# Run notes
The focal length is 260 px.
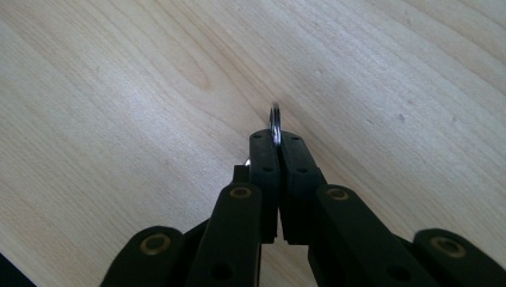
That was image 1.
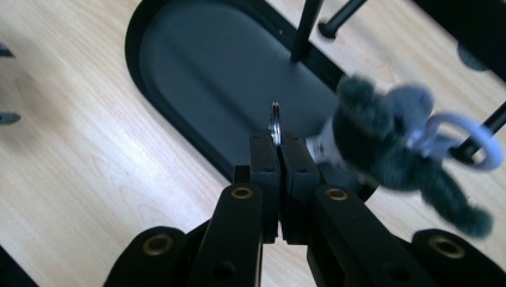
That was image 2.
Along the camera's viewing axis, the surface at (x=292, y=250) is 271 millimetres out.
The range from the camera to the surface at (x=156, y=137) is 283 millimetres.
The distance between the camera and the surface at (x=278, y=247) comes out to 272 millimetres.
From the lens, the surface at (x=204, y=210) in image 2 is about 277 millimetres away.
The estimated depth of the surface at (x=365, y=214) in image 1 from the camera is 63 millimetres.
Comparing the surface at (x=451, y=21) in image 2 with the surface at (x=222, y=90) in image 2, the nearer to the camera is the surface at (x=451, y=21) in image 2.
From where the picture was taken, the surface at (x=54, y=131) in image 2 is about 287 millimetres away.
